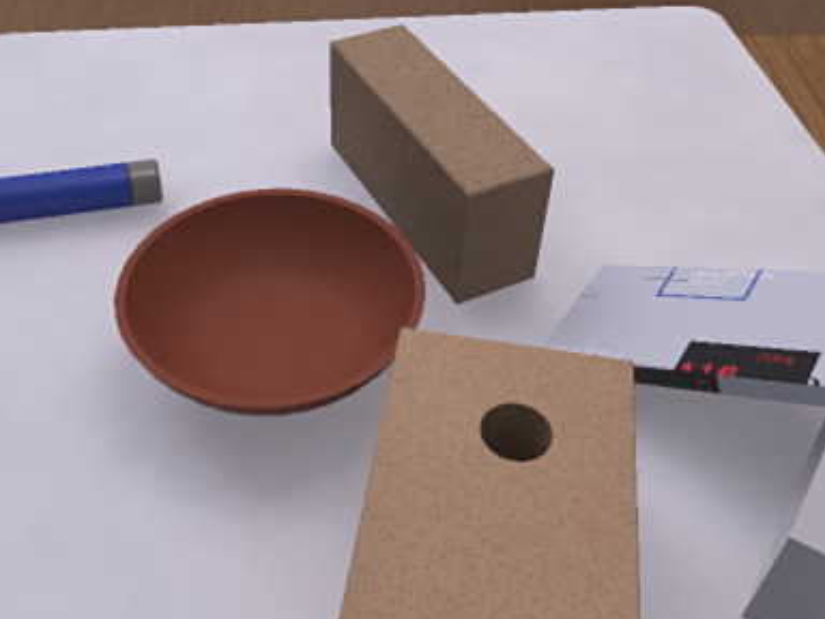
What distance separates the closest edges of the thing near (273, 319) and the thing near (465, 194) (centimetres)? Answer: 1.4 cm
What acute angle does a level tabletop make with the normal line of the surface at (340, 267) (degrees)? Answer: 47°
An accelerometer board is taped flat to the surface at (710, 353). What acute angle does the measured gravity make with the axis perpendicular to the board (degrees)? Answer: 26°
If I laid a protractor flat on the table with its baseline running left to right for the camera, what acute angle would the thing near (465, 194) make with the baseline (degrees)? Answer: 62°
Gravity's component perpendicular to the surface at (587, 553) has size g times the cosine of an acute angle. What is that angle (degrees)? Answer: 0°
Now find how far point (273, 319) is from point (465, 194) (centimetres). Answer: 7.2 cm
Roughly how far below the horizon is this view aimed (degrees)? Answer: 46°
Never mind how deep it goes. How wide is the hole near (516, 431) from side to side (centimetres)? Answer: 1.6 cm
